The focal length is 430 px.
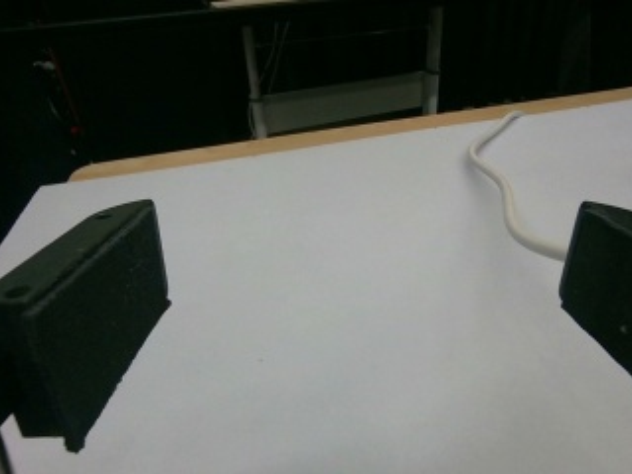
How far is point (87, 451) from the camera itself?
0.182m

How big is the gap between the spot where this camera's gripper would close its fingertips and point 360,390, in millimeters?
108

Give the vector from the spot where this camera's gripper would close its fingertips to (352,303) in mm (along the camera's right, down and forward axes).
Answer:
(7, 36, 134)

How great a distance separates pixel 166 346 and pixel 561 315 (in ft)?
0.692

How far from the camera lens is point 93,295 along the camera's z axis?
0.074m

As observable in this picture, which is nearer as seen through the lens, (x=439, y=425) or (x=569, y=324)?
(x=439, y=425)

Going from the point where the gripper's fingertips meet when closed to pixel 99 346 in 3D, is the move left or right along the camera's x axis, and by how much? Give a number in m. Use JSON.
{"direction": "left", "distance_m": 0.052}

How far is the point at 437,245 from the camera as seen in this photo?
286 millimetres

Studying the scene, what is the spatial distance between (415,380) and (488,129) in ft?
1.158

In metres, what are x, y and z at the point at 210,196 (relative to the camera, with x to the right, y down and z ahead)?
(-0.092, -0.035, 0.378)

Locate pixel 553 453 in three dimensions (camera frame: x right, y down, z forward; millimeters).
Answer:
(92, 84, 162)

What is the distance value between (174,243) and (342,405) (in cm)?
18.5

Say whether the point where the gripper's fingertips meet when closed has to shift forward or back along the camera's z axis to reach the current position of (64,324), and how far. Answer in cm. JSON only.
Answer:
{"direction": "back", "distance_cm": 4.4}

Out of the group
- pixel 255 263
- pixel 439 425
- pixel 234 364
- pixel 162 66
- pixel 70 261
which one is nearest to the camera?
pixel 70 261

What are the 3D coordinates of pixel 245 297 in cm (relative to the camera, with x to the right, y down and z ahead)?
(-4.2, 3.6, 25.8)

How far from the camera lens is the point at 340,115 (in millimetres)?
1745

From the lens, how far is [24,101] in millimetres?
1328

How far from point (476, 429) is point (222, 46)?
1.819 m

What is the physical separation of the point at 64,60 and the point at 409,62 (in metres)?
1.478

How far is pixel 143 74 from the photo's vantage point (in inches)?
69.03

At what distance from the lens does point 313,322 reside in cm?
23.5

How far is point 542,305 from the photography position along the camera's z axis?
0.230m

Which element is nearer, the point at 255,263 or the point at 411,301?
the point at 411,301

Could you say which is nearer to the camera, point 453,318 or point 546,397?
point 546,397

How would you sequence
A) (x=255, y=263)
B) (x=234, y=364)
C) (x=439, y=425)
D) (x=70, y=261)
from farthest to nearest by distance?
(x=255, y=263) → (x=234, y=364) → (x=439, y=425) → (x=70, y=261)

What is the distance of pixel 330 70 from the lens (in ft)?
6.502

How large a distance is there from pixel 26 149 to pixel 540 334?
1.558 meters
